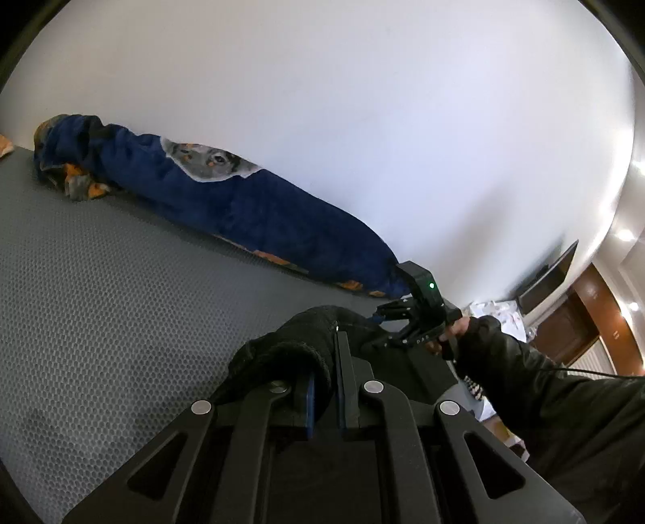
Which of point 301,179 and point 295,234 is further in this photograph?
point 301,179

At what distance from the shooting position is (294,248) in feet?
1.206

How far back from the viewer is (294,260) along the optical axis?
0.386 metres

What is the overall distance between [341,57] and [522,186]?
2.304ft

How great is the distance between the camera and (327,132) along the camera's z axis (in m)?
0.357

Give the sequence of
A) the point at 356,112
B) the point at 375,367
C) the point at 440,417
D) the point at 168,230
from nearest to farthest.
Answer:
the point at 440,417 < the point at 168,230 < the point at 356,112 < the point at 375,367

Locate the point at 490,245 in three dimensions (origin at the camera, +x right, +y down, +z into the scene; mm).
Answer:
(622, -95, 767)

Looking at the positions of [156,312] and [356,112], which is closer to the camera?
[156,312]

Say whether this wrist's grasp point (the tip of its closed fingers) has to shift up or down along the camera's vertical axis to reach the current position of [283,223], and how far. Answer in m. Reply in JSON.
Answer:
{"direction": "up", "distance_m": 0.100}

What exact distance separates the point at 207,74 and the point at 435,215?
0.570 meters

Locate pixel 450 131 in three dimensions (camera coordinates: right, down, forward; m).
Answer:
(0.263, -0.287, 0.401)

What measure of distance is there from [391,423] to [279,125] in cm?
38.6

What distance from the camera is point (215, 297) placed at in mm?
273

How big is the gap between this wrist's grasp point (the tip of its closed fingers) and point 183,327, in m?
0.167

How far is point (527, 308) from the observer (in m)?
1.257

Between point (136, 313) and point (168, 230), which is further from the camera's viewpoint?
point (168, 230)

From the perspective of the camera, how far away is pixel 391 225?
1.795ft

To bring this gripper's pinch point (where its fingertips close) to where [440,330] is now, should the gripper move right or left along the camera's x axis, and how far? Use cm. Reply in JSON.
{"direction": "right", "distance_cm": 18.2}

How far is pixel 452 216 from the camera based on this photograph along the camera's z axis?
590mm

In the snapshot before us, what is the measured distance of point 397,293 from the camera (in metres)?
0.604

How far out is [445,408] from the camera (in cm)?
6.5

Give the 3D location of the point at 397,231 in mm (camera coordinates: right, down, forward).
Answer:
(179, -94, 570)

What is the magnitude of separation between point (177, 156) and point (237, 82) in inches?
5.43

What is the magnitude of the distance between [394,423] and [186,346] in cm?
21.6

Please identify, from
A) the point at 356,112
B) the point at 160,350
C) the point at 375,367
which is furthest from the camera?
the point at 375,367

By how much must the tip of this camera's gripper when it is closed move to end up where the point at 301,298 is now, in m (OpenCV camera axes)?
(-0.032, 0.008, 0.259)

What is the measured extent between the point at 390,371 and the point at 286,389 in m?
0.399
